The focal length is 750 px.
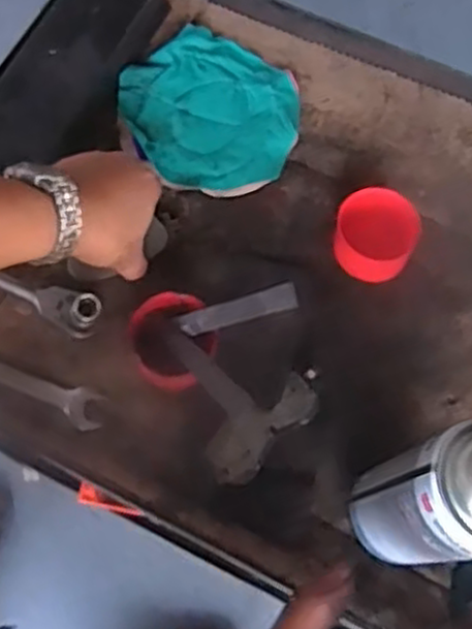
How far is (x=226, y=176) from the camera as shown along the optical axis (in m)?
0.662

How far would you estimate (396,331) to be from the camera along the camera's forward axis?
25.21 inches

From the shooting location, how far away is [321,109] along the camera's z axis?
0.691m

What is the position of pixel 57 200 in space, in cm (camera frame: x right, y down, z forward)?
(-11.8, -7.5, 48.4)

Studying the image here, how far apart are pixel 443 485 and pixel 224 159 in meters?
0.349

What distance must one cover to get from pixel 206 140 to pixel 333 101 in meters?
0.129

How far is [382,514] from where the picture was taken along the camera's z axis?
0.532 meters

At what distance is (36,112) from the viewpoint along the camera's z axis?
62.4cm

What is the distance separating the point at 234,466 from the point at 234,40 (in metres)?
0.399

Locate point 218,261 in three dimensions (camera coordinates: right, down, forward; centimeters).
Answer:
(-1.6, -4.8, 65.8)

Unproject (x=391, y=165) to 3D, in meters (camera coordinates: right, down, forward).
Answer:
(0.143, -0.138, 0.682)

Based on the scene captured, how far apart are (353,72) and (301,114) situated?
0.070 meters

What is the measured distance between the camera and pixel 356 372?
631mm

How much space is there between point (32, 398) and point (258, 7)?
0.416m

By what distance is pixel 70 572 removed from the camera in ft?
4.283

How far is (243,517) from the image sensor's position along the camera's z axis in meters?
0.576

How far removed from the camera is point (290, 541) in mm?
579

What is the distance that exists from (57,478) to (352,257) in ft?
2.761
